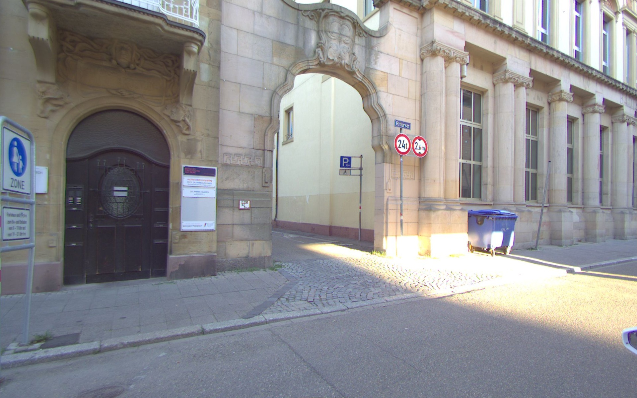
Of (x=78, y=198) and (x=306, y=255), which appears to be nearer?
(x=78, y=198)

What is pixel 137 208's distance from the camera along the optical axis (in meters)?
6.06

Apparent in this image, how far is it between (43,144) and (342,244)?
797 cm

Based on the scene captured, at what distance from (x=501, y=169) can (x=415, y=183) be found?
153 inches

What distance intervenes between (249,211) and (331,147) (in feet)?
24.8

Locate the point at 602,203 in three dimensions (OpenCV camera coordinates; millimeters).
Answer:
(13919, 120, 16124)

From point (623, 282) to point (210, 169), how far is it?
29.0 ft

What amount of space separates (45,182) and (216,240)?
2912 mm

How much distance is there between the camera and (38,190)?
5.11 meters

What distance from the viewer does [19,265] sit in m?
4.84

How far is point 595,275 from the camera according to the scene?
25.1ft

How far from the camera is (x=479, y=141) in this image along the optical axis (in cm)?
1172

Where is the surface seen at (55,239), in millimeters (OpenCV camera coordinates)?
(-4267, 589, 5244)

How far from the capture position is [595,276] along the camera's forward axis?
750 cm

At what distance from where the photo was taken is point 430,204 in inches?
370

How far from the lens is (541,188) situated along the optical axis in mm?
11201

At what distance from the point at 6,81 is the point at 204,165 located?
3.04 meters

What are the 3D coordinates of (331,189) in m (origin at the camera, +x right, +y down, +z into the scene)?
(0.47, -0.48, 13.82)

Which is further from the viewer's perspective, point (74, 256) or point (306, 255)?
point (306, 255)

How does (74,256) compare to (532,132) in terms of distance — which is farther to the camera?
(532,132)

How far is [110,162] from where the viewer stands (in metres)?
5.82

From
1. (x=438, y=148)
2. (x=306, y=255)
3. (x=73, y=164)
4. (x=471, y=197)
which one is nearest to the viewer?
(x=73, y=164)

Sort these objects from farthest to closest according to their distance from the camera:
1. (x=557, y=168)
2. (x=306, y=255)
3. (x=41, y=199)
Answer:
(x=557, y=168) → (x=306, y=255) → (x=41, y=199)
